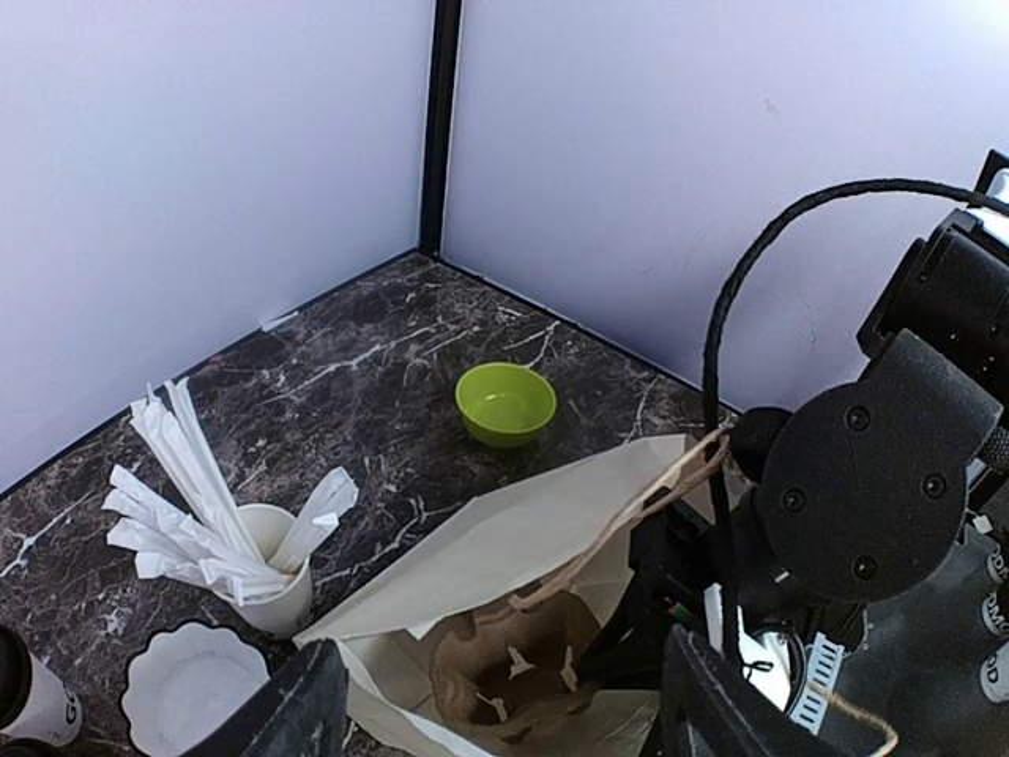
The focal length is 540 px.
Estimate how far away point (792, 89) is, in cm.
51.1
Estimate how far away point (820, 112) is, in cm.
50.5
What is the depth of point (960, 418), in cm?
9.6
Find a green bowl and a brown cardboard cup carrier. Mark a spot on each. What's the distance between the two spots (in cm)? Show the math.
Green bowl: at (505, 402), depth ≈ 65.0 cm
Brown cardboard cup carrier: at (521, 671), depth ≈ 31.4 cm
Difference across the image ≈ 16.0 cm
Depth difference = 65.0 − 31.4 = 33.6 cm
Distance = √(difference across the image² + depth difference²) = √(16.0² + 33.6²) = 37.2 cm
